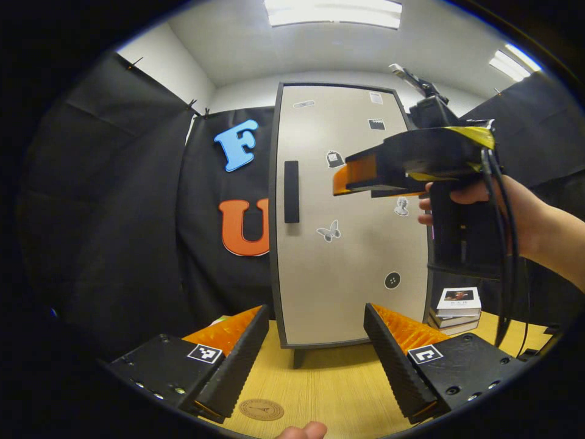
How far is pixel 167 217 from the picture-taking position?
765 mm

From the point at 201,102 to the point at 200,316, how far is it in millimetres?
1760

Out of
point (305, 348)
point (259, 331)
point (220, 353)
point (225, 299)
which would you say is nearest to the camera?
point (220, 353)

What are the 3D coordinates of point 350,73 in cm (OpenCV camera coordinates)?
(42.6, -144.8, 118.8)

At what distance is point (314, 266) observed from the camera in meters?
0.369

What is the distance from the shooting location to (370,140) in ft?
1.338

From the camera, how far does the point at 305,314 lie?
356mm

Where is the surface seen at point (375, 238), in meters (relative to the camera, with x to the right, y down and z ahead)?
(0.169, 0.044, 0.374)

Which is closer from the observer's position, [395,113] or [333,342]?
[333,342]

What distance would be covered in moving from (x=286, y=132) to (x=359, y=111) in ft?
0.697

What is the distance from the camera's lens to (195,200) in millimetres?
836

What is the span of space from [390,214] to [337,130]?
0.258 m

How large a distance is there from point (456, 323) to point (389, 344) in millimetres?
646

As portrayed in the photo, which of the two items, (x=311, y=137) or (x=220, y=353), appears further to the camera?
(x=311, y=137)

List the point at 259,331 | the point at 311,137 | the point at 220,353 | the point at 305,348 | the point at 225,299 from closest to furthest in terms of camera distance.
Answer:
the point at 220,353, the point at 259,331, the point at 305,348, the point at 311,137, the point at 225,299

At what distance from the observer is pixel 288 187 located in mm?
388

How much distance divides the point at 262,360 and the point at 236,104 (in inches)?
71.04

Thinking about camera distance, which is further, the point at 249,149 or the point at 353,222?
the point at 249,149

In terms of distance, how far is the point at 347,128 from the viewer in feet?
1.361

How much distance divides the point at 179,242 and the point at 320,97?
0.871 m

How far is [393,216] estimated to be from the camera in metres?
0.379

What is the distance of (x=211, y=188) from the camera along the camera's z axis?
0.857 m

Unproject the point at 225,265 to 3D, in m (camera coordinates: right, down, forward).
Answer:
(-0.291, 0.220, 0.785)
